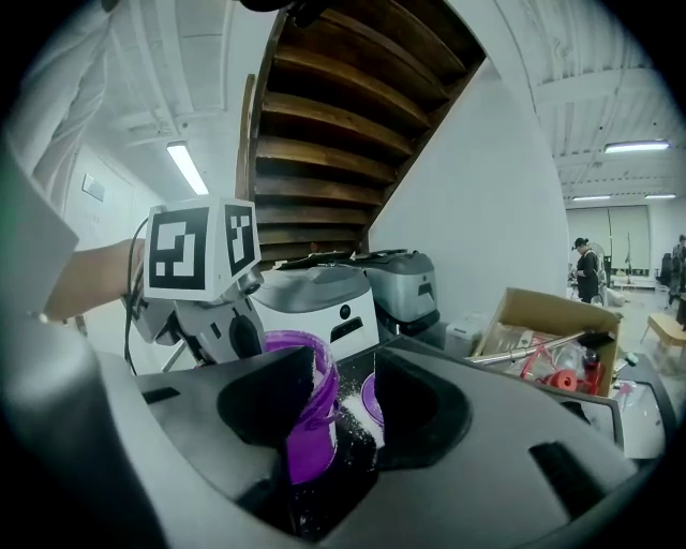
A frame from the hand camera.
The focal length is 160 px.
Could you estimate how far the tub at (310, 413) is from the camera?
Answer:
That's 10.8 cm.
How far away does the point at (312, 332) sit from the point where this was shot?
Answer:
49.5 cm from the camera.
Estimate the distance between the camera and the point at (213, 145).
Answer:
Approximately 134.5 cm.
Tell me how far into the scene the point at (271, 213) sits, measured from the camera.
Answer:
Roughly 126.0 cm from the viewpoint.
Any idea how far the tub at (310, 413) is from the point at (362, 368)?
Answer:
Around 28.8 cm.
